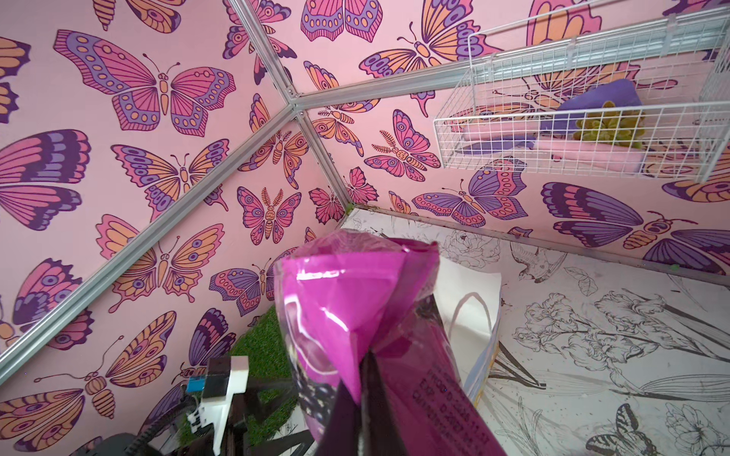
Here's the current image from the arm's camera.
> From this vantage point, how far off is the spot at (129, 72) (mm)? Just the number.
506
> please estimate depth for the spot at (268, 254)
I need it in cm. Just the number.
80.5
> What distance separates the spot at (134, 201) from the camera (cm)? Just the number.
54.4
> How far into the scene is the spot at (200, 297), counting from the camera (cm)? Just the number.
67.3
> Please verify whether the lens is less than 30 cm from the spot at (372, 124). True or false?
false
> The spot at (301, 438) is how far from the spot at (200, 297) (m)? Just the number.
0.506
